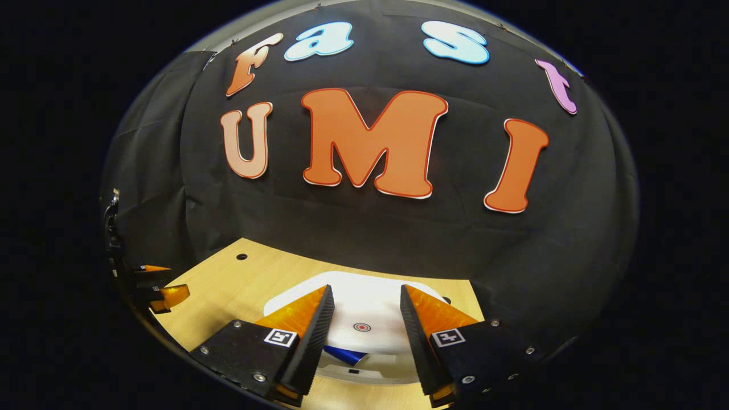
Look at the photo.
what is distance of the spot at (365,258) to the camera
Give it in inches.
23.1 inches.
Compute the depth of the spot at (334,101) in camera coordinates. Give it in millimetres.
355 millimetres.
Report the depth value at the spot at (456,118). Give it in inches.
12.5 inches.
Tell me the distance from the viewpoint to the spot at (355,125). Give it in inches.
14.9 inches.
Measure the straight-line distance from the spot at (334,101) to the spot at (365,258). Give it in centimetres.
53.3 centimetres.
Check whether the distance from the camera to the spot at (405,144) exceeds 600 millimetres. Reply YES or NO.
NO.
